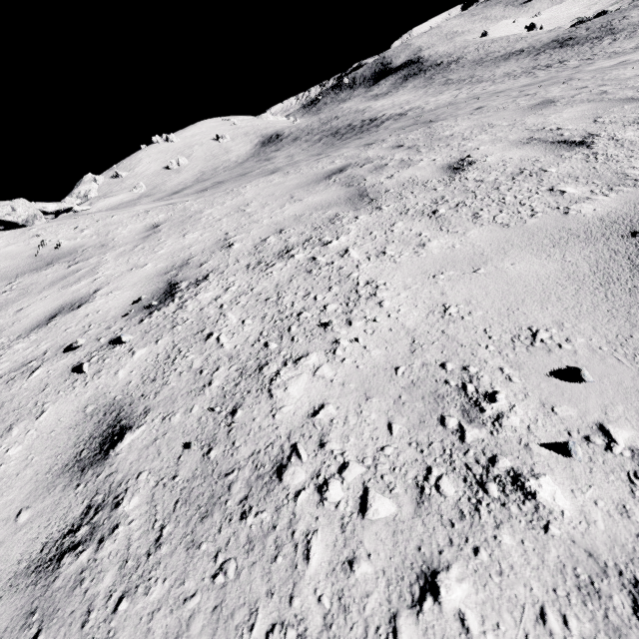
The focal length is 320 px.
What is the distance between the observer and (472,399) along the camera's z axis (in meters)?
1.09

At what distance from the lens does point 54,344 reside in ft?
7.44

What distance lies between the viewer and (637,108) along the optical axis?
151 inches

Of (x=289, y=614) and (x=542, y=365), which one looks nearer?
(x=289, y=614)

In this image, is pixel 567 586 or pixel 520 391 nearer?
pixel 567 586

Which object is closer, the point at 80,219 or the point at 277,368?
the point at 277,368

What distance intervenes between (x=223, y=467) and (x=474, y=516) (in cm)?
78

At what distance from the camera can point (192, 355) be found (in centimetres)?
171

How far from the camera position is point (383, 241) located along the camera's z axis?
2354 millimetres

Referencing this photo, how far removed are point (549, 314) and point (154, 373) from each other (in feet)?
6.17

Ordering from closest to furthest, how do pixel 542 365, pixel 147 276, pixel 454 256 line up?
pixel 542 365, pixel 454 256, pixel 147 276

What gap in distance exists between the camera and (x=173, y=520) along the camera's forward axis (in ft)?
3.27

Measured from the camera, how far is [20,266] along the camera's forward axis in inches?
161

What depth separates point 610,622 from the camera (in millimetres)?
621

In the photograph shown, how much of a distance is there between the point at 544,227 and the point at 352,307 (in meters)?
1.32

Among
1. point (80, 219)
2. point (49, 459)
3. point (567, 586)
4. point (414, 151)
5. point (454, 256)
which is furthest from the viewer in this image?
point (80, 219)

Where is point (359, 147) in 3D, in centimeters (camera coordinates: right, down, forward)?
(84, -359, 666)

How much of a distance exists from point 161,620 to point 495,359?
1285mm

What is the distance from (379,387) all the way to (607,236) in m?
1.57

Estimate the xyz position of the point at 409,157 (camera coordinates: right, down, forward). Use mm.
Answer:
(1285, -2307, 4543)

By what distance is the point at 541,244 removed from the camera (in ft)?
5.92

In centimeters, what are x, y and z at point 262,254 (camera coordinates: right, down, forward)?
(-49, -56, 271)

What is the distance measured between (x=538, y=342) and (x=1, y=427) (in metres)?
2.53
